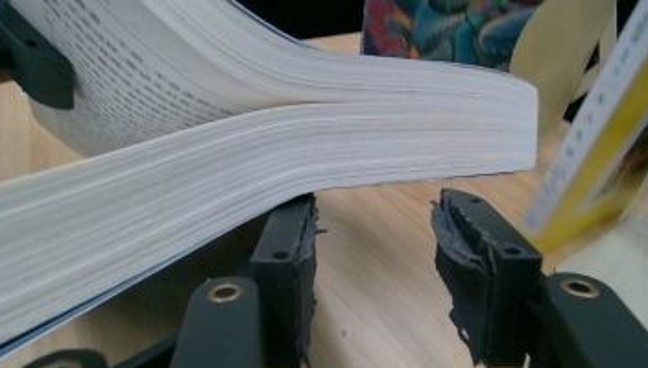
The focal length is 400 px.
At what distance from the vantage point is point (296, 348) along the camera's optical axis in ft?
0.24

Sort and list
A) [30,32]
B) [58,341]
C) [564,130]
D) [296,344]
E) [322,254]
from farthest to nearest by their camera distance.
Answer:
[564,130]
[322,254]
[58,341]
[30,32]
[296,344]

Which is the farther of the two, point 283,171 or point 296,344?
point 283,171

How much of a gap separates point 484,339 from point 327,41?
584 mm

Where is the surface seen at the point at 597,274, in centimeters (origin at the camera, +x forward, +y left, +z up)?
(26.7, -19.0, -6.3)

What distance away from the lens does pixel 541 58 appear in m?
0.32

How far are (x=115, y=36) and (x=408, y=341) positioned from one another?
8.03 inches

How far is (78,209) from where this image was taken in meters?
0.10

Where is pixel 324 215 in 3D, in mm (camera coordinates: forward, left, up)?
(309, 0, -24)

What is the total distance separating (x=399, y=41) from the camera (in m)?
0.32

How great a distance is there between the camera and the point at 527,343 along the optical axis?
73mm

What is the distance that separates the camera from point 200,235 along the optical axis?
118 mm

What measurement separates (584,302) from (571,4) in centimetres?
31.4

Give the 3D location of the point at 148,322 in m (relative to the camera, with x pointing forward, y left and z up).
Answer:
(0.233, 0.101, -0.080)

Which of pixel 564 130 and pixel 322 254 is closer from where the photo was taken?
pixel 322 254

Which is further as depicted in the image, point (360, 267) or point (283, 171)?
point (360, 267)

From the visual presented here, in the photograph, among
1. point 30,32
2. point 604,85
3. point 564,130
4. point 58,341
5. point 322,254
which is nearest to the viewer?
point 30,32

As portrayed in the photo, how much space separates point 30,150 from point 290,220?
0.37m

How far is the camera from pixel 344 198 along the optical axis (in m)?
0.33

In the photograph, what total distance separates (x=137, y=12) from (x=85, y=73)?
0.04m

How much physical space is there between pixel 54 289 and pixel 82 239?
0.044 feet

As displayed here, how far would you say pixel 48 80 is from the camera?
0.14 metres

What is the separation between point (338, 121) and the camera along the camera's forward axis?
0.11 m
